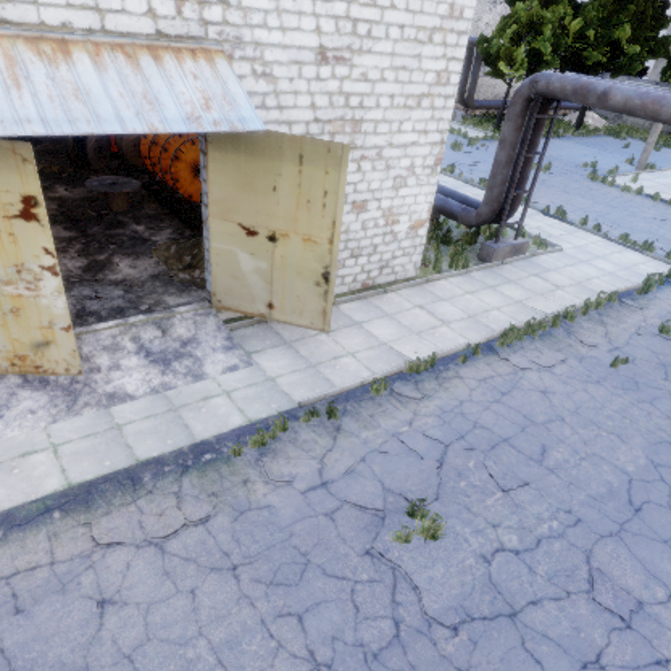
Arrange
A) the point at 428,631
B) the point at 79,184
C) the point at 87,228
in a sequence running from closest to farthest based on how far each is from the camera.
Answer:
1. the point at 428,631
2. the point at 87,228
3. the point at 79,184

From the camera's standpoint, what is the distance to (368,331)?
12392mm

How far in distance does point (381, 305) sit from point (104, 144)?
12.4 meters

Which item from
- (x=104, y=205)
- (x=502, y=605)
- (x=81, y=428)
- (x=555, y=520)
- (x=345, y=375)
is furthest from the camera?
(x=104, y=205)

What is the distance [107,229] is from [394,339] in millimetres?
8792

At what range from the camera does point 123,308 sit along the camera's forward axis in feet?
37.3

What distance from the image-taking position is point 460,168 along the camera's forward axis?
27.7 meters

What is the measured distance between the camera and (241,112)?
8802mm

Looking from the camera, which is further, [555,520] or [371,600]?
[555,520]

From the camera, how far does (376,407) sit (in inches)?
391

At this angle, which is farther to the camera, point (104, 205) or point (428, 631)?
point (104, 205)

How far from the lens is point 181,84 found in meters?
8.55

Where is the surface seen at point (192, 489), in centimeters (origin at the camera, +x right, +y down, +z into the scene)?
(-218, 238, 774)

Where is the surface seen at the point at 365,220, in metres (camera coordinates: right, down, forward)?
(0.76, -2.83, 13.27)

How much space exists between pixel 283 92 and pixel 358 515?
26.4 ft

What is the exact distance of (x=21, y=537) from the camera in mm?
6752

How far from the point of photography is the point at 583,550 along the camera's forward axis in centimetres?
745

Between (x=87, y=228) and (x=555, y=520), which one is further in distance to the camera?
(x=87, y=228)

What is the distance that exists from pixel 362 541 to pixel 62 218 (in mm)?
13057

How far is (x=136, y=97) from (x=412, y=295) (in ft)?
27.6

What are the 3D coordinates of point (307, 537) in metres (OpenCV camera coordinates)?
(-0.40, 2.93, 7.18)

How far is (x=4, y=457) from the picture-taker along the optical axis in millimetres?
7931

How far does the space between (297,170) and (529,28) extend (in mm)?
33358
